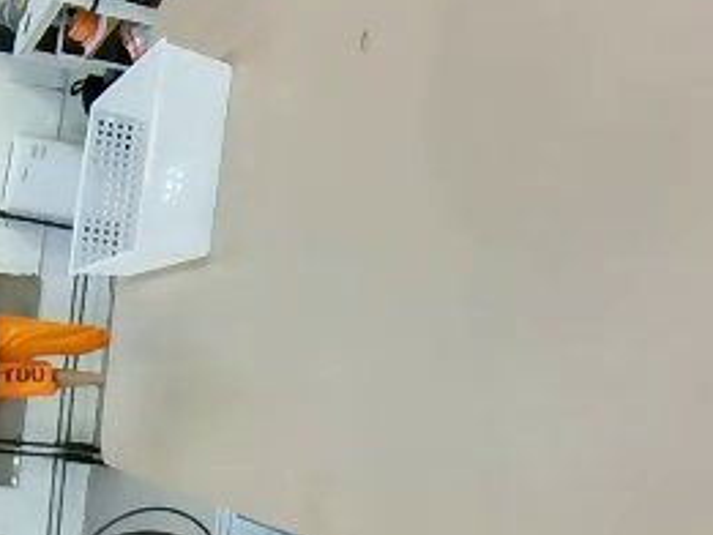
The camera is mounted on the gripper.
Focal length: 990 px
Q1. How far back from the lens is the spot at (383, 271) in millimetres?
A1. 635 millimetres.

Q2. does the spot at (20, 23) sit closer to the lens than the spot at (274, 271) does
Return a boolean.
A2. False

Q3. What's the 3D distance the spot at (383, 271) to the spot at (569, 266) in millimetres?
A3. 179 millimetres.

